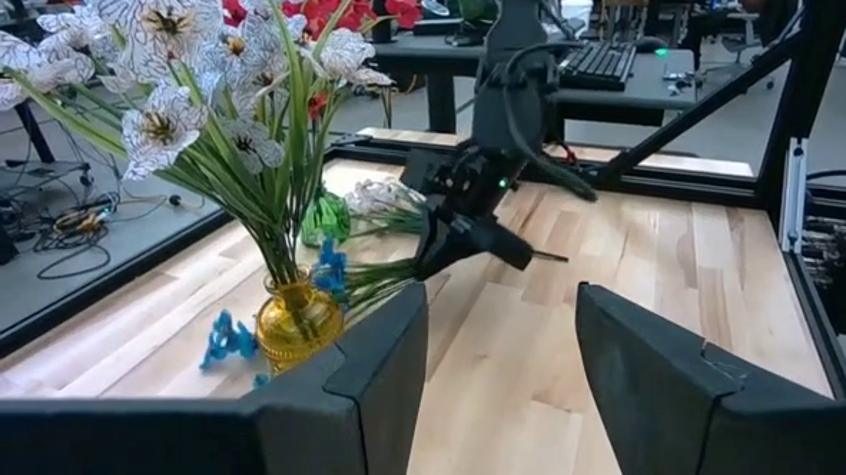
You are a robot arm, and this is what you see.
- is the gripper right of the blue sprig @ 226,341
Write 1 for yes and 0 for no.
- 1
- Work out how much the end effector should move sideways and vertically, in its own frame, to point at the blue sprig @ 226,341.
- The gripper should go 24 cm left and 20 cm down.
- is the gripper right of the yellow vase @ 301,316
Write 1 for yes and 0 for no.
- 1
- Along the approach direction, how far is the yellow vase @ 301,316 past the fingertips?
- About 19 cm, forward only.
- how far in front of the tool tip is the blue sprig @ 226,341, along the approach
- 28 cm more.
